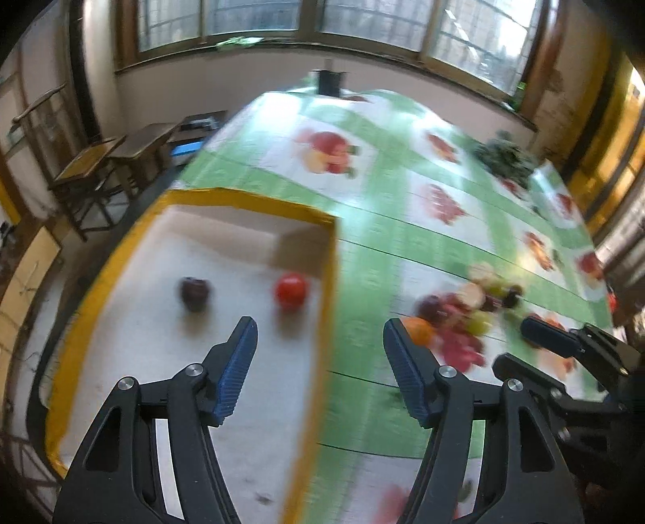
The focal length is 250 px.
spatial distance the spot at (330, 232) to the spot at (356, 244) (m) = 0.047
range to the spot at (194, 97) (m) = 1.136
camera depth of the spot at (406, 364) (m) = 0.085
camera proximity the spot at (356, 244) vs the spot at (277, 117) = spot at (356, 244)
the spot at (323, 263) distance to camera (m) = 0.237
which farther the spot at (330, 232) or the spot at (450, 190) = spot at (450, 190)
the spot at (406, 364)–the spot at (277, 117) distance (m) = 0.378
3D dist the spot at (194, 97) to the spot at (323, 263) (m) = 1.569
